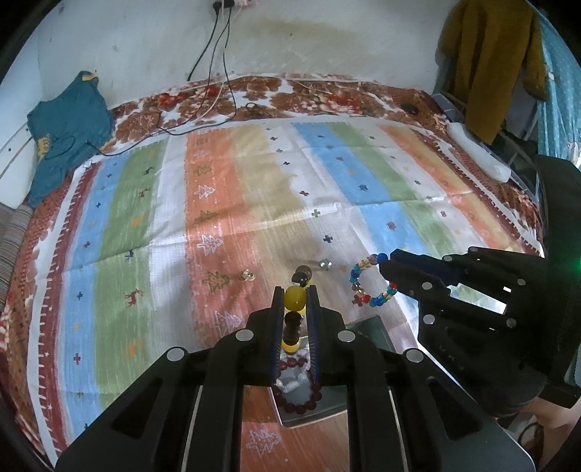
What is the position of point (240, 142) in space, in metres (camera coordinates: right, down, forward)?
(-0.141, -0.250, 0.529)

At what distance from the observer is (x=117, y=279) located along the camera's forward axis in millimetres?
276

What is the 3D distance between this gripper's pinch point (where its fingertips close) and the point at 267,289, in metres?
0.189

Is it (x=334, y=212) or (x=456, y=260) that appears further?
(x=334, y=212)

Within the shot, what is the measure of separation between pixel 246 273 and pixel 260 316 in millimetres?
236

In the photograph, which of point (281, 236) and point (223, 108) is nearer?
point (281, 236)

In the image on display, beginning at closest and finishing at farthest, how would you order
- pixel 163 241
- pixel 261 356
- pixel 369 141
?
pixel 261 356 < pixel 163 241 < pixel 369 141

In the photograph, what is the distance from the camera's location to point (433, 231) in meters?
0.421

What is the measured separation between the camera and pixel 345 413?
205 mm

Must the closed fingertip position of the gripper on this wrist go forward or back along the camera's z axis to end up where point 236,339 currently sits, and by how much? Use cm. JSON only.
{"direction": "back", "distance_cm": 5.5}

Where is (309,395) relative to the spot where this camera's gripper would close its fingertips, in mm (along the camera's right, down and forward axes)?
(19, 155, 93)

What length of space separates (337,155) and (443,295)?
1.653 feet

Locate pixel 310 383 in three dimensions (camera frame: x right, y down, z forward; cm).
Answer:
(2.0, 17.7, 23.2)

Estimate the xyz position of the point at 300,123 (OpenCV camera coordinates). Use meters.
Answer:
(0.018, -0.366, 0.640)

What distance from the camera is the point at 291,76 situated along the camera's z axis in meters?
0.782

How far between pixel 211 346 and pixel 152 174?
411 mm

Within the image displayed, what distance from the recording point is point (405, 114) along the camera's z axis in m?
0.825

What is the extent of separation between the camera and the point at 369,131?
67.4 centimetres

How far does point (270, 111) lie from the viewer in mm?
675

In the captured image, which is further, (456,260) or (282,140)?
(282,140)

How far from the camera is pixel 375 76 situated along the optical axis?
0.873 metres

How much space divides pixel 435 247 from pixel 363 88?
87.0 cm

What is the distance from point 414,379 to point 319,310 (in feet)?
0.174

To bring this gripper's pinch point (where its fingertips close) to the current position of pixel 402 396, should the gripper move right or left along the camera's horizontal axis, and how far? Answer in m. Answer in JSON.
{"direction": "right", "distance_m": 0.036}

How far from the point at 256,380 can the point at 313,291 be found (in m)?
0.059

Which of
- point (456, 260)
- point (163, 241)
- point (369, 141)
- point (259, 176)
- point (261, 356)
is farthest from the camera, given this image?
point (369, 141)

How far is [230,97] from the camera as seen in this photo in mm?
690
